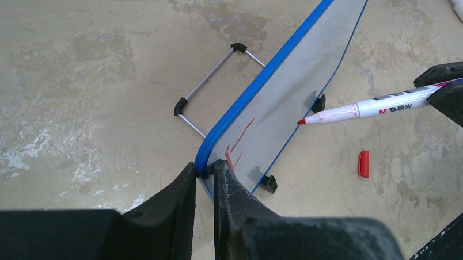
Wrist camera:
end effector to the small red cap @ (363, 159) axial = 13 cm
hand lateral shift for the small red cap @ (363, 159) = Right by 23 cm
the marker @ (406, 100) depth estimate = 12 cm
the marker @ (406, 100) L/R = Right
